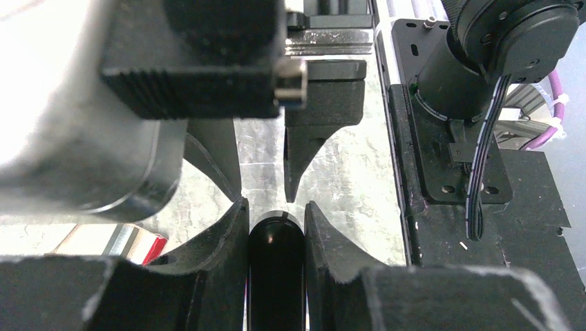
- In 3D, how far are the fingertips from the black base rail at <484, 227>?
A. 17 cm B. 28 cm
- A. 17 cm
